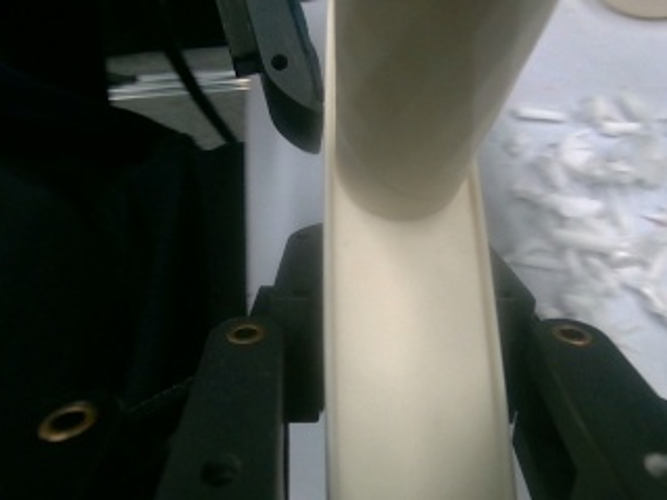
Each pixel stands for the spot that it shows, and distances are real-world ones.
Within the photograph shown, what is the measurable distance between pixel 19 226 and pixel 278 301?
19.1 cm

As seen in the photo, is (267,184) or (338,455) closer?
(338,455)

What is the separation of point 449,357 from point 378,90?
0.04m

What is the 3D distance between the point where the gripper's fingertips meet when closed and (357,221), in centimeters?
2.8

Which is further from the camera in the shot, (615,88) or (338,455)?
(615,88)

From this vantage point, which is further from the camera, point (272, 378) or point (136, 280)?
point (136, 280)

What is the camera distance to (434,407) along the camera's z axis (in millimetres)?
70

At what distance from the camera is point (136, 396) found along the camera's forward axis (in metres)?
0.21

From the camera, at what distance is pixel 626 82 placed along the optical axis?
0.27 meters

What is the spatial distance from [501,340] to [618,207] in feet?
0.58

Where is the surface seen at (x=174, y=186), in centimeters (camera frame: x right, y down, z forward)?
(-10.5, -4.2, 30.3)

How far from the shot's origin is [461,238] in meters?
0.09

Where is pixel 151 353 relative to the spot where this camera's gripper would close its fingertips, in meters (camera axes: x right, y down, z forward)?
(-0.103, 0.045, 0.116)

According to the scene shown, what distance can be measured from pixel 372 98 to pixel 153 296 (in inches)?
8.12

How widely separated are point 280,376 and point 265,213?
0.16m

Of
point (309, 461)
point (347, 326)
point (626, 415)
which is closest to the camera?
point (626, 415)

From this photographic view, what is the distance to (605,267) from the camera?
0.645 ft

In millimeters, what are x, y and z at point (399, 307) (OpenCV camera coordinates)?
(11, 10, 79)

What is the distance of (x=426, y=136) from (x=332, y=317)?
3.5 cm

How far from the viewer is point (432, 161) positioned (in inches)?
3.18

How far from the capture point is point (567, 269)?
7.75 inches

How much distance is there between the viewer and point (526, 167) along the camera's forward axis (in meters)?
0.23

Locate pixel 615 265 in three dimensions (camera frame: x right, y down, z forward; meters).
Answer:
(0.126, 0.007, 0.197)

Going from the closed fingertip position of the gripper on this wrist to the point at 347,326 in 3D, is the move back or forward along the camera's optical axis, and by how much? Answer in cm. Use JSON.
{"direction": "back", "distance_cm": 3.5}

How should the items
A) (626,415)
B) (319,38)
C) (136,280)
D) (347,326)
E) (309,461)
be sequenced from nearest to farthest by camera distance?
(626,415), (347,326), (309,461), (136,280), (319,38)

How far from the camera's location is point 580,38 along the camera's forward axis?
0.29 meters

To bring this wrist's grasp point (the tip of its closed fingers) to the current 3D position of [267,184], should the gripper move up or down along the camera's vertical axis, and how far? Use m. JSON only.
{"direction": "up", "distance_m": 0.040}
